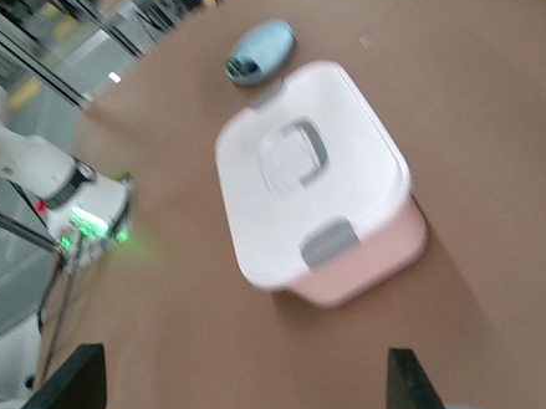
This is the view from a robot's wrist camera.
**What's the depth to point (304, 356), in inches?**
Roughly 25.9 in from the viewpoint.

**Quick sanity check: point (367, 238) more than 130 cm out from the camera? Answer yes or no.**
no

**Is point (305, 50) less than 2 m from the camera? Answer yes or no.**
yes

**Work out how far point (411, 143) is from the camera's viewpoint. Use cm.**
Somewhere near 74.1 cm.

